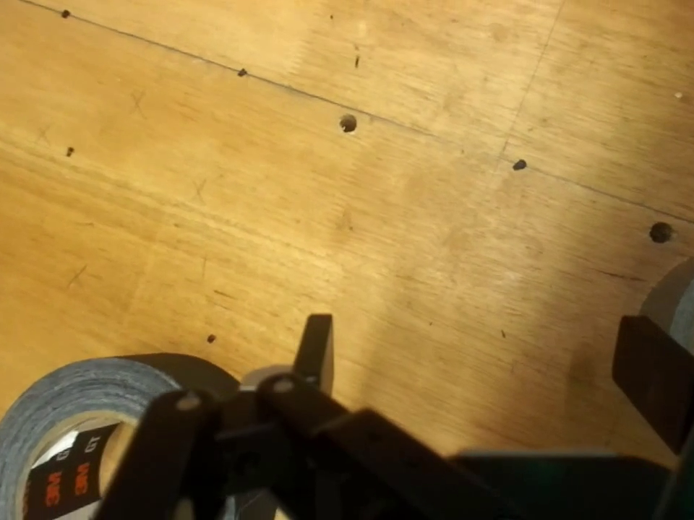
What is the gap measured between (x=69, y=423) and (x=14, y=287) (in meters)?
0.115

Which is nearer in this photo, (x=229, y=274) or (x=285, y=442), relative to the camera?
(x=285, y=442)

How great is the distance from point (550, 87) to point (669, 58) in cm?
5.4

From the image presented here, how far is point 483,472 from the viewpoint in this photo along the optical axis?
0.289 ft

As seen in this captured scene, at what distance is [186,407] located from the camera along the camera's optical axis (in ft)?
0.348

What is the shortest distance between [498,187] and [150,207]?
18.9 centimetres

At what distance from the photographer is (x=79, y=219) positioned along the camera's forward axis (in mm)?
314

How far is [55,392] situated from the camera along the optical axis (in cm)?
24.8

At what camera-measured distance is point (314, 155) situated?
0.920 feet

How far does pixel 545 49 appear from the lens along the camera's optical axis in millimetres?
254

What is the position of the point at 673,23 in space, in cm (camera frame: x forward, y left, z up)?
(24.0, -15.2, 11.1)

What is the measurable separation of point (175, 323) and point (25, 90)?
0.177 metres

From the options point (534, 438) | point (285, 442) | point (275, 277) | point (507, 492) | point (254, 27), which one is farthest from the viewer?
point (254, 27)

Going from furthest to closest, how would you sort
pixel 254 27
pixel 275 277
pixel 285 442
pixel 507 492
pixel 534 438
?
pixel 254 27, pixel 275 277, pixel 534 438, pixel 285 442, pixel 507 492

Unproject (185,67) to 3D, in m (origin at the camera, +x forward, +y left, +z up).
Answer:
(0.307, 0.091, 0.109)

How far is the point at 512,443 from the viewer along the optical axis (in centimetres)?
23.8

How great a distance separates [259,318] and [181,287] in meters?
0.048

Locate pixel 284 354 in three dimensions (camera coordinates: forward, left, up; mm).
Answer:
(272, 32, -48)

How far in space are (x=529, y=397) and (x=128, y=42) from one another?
296mm

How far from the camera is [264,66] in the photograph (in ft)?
0.965

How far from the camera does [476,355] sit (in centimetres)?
24.7

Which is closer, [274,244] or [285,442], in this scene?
[285,442]

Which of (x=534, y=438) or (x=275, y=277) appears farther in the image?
(x=275, y=277)
